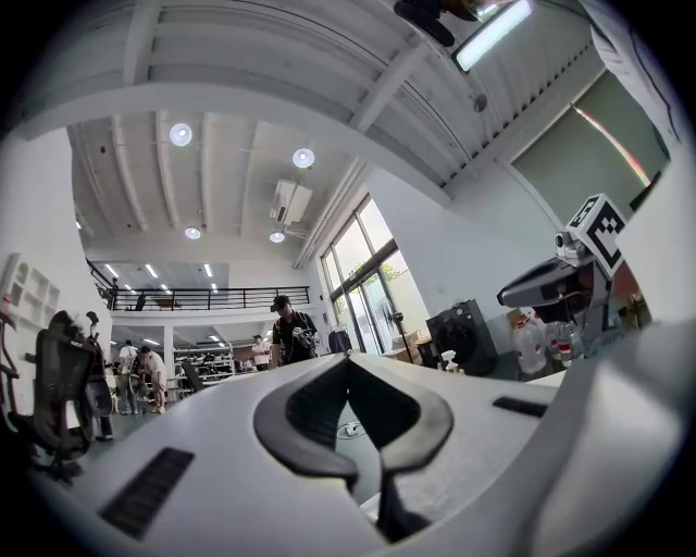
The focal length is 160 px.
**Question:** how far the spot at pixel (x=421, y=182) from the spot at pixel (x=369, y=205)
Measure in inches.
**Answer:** 114.5 in or so.

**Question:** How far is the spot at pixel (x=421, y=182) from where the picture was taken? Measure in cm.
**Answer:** The camera is 184.1 cm from the spot at pixel (x=421, y=182).

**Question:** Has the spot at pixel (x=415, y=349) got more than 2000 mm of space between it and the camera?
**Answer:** Yes.

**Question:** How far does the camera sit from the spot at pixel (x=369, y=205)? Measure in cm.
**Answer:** That's 459.5 cm.

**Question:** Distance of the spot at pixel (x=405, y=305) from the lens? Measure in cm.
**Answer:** Roughly 360.1 cm.

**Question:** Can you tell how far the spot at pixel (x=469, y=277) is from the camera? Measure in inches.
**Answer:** About 86.0 in from the camera.

